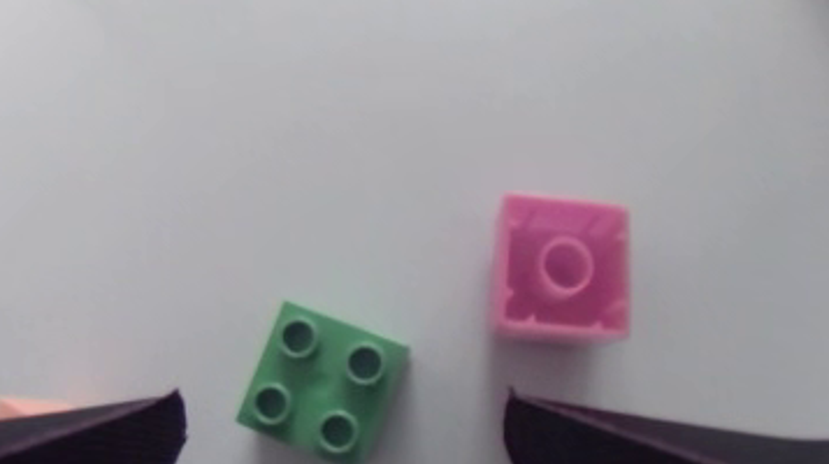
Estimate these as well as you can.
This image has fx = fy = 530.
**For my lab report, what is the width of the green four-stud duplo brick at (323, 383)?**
3.0 centimetres

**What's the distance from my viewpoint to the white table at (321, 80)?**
15.9 centimetres

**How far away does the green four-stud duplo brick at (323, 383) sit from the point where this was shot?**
11.6 centimetres

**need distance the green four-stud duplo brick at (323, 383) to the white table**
9.6 centimetres

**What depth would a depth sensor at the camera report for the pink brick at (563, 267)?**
11.6 centimetres

